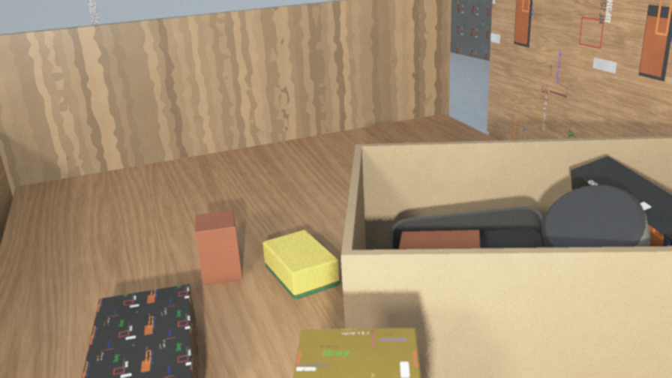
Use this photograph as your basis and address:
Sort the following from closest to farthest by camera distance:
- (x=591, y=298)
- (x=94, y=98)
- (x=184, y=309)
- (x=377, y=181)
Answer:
(x=591, y=298), (x=184, y=309), (x=377, y=181), (x=94, y=98)

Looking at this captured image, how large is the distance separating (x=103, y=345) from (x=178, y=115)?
67.4 centimetres

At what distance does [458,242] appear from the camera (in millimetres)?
598

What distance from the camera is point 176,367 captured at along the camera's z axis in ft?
1.78

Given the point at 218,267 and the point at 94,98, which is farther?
the point at 94,98

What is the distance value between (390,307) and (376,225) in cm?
25.8

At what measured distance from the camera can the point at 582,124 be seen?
1166mm

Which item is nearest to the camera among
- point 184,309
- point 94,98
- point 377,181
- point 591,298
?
point 591,298

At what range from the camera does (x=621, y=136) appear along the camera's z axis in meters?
1.08

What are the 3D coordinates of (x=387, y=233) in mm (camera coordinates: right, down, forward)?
(63, 55, 757)

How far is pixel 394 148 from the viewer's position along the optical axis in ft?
2.34

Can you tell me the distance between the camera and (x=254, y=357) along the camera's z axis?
641 mm

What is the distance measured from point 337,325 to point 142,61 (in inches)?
26.76

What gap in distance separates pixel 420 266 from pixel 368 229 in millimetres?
275

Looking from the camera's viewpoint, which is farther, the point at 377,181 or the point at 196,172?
the point at 196,172

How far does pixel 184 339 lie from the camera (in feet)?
1.90

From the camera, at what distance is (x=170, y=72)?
1.15 meters

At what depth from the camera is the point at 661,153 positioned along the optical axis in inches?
27.24

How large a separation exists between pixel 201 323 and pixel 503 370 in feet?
1.14

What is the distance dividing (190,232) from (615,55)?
766mm

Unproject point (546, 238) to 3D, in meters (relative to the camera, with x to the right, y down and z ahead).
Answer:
(0.186, 0.044, 0.547)

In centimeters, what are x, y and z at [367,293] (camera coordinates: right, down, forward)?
(2.6, 8.4, 49.7)
